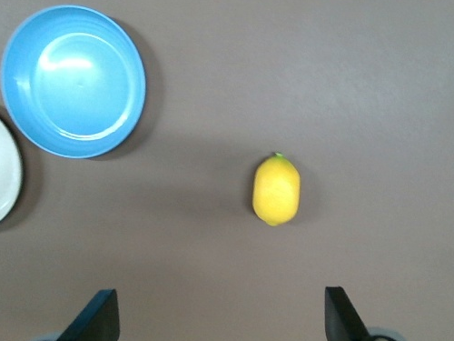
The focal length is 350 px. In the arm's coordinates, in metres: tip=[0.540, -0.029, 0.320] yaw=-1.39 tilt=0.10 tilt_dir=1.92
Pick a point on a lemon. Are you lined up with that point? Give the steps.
Lemon: at (276, 183)
Spot straight below the gripper: (256, 182)
Gap right in the picture ≈ 0.025 m
Gap up in the picture ≈ 0.002 m
Picture right, in the arm's axes = (cos(yaw), sin(yaw)) = (cos(-1.39), sin(-1.39)) = (0.180, -0.984)
Picture up, in the arm's axes = (-sin(yaw), cos(yaw)) = (0.984, 0.180)
Move = gap right × picture right + gap up × picture up = 0.025 × (0.180, -0.984) + 0.002 × (0.984, 0.180) = (0.006, -0.024) m
New position = tip + move = (0.540, -0.029) + (0.006, -0.024) = (0.546, -0.053) m
Length of the move = √(0.006² + (-0.024)²) = 0.025 m
Lined up (within 0.02 m)? 0.025 ≥ 0.02, so no
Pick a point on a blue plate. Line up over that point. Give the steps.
Blue plate: at (74, 81)
Spot straight below the gripper: (256, 182)
Gap right in the picture ≈ -0.250 m
Gap up in the picture ≈ 0.132 m
Picture right, in the arm's axes = (cos(yaw), sin(yaw)) = (cos(-1.39), sin(-1.39)) = (0.180, -0.984)
Picture up, in the arm's axes = (-sin(yaw), cos(yaw)) = (0.984, 0.180)
Move = gap right × picture right + gap up × picture up = -0.250 × (0.180, -0.984) + 0.132 × (0.984, 0.180) = (0.085, 0.270) m
New position = tip + move = (0.540, -0.029) + (0.085, 0.270) = (0.625, 0.241) m
Length of the move = √(0.085² + 0.270²) = 0.283 m
Lined up before the move (within 0.02 m)? 0.283 ≥ 0.02, so no
